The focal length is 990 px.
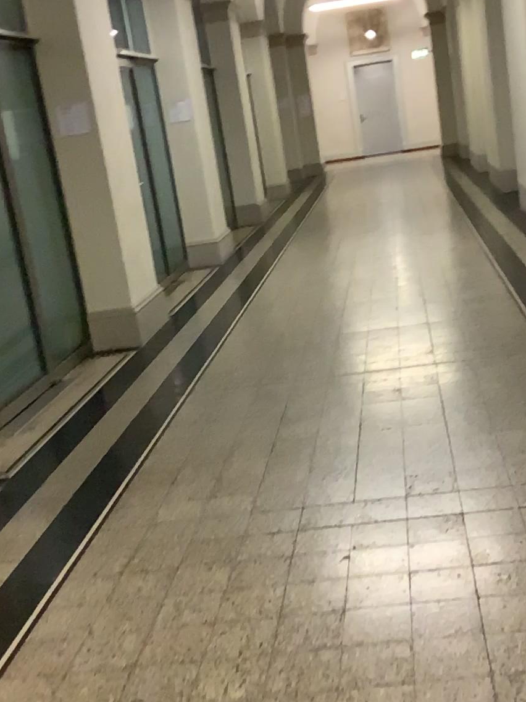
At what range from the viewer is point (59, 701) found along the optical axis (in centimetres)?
277

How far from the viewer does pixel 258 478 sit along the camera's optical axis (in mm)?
4160

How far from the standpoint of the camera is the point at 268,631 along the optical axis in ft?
9.67

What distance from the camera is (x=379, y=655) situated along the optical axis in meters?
2.73

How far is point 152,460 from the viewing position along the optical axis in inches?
181

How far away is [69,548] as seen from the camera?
379 cm

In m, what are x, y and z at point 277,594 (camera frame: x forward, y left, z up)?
(3.16, -0.05, -0.77)

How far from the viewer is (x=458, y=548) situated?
3254 mm

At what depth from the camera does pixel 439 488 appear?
3756 mm

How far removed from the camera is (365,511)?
3662mm
